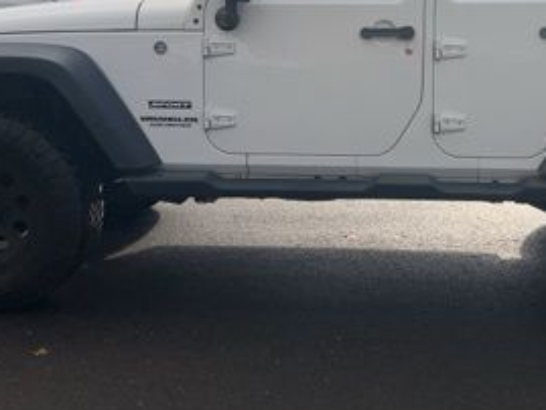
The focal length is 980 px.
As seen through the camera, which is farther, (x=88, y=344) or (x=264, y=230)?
(x=264, y=230)

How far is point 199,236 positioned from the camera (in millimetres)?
6128

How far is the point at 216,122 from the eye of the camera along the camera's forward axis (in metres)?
4.56

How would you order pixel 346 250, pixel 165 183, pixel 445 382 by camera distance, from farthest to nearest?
pixel 346 250 > pixel 165 183 > pixel 445 382

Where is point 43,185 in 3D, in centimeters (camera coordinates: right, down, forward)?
(-104, -10, 462)

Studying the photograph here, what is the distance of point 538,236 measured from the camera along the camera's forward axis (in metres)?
5.91

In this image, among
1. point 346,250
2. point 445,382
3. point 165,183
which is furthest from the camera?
point 346,250

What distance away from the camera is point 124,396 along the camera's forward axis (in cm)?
392

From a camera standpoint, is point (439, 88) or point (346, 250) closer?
point (439, 88)

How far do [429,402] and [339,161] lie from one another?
1.25m

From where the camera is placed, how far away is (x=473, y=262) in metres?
5.46

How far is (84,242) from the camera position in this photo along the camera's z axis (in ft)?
15.7

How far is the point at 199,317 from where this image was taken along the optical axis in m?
4.73

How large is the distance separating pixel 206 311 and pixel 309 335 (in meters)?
0.61

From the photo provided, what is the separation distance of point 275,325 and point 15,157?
141cm

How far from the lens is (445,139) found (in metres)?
4.38

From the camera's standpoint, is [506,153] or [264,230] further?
[264,230]

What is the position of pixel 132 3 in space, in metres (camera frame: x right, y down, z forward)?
(-0.68, -0.98, 4.77)

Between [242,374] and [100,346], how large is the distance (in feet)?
2.38

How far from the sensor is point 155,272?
5.43 m

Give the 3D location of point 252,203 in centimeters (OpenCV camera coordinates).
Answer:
(-14, -1, 697)

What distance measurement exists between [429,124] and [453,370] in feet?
3.59

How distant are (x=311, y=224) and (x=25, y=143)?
226 centimetres
